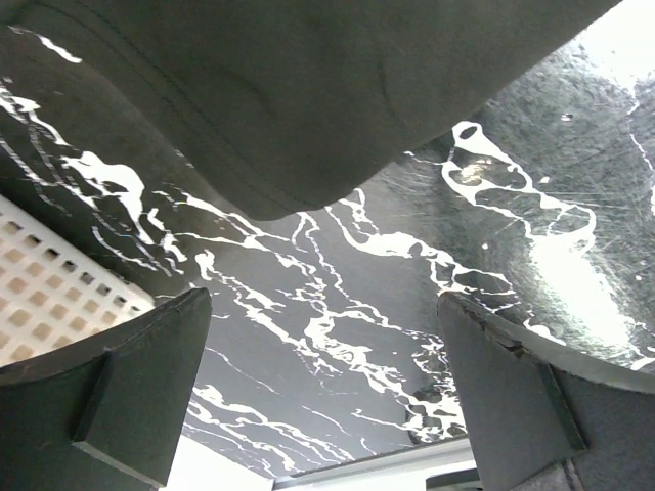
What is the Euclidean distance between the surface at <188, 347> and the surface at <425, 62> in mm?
115 millimetres
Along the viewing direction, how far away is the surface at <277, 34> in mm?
119 millimetres
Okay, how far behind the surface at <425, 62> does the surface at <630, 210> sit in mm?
39 millimetres
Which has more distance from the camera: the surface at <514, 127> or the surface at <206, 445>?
The surface at <206, 445>
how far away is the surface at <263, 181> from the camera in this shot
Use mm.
156 millimetres
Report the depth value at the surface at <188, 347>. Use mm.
127 millimetres
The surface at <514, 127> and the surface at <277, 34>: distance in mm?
91 millimetres
